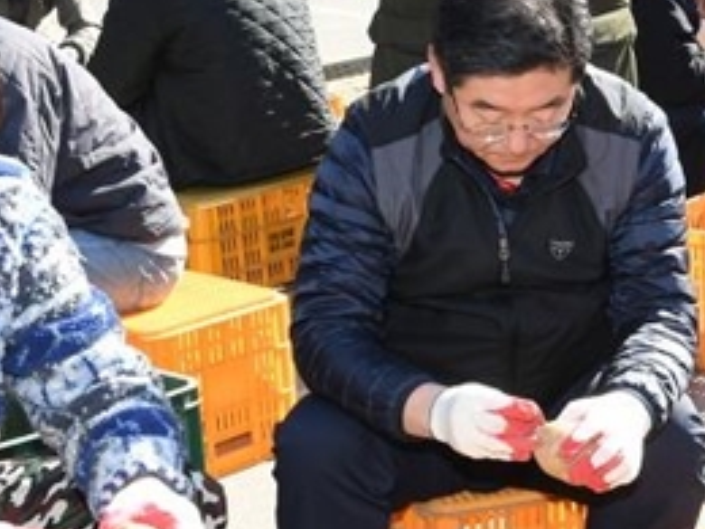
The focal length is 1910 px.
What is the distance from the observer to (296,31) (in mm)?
5620

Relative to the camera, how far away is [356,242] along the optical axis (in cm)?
345

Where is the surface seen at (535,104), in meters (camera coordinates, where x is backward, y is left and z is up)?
(-3.17, -0.30, 0.27)

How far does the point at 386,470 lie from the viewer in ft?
11.3

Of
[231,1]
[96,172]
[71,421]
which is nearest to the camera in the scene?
[71,421]

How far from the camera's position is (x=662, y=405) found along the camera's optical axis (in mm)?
3290

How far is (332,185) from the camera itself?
3.47m

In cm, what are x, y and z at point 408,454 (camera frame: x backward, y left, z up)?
(-349, -10, -35)

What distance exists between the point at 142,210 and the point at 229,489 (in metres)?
0.72

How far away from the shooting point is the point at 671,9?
560 cm

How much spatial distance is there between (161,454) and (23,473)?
0.25 meters

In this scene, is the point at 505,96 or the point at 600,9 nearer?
the point at 505,96

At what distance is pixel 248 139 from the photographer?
18.3ft

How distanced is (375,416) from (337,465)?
0.51ft

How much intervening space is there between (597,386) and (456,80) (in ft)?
2.03

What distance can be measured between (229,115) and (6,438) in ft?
6.50

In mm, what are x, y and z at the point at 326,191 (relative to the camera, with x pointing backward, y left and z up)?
(-3482, 45, 132)

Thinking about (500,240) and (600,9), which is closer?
(500,240)

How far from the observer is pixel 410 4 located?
4764 millimetres

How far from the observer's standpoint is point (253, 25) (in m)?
5.45

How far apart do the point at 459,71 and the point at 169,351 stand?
1.55 m

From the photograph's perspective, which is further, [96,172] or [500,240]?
[96,172]

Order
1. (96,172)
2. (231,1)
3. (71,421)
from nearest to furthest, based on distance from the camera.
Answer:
(71,421), (96,172), (231,1)
